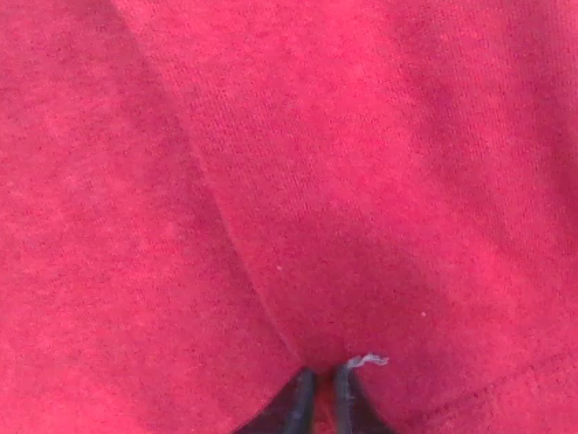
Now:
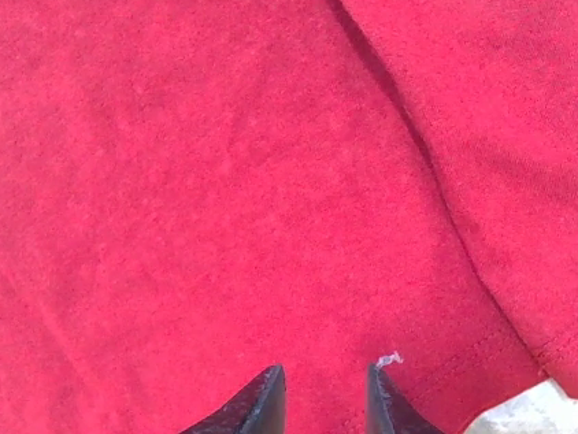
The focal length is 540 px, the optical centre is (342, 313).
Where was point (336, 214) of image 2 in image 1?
[57, 265]
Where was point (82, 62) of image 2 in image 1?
out of view
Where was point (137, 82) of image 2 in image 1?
out of view
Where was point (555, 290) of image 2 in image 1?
hidden
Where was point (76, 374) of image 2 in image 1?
out of view
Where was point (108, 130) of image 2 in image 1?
out of view
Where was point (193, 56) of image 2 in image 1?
out of view
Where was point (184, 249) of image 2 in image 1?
out of view
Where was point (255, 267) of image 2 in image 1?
out of view
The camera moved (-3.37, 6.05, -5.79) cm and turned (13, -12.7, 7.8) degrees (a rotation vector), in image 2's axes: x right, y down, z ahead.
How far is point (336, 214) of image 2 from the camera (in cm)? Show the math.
In image 1: (57, 265)
Lens distortion: small
Without the rotation = (57, 265) rotated by (-13, 12.7, -7.8) degrees = (198, 416)
Disparity in y = 416 − 214 = 202 px
Pixels from centre = 416 − 313 = 103 px
Depth = (focal length × move down − pixels from centre × move ahead) / disparity = (540 × 6.05 − 103 × (-5.79)) / 202 = (3267 − (-596.37)) / 202 = 3863.37 / 202 = 19.1 cm
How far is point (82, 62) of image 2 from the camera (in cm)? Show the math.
In image 1: out of view, so can't triangulate
Depth ≈ 18.0 cm
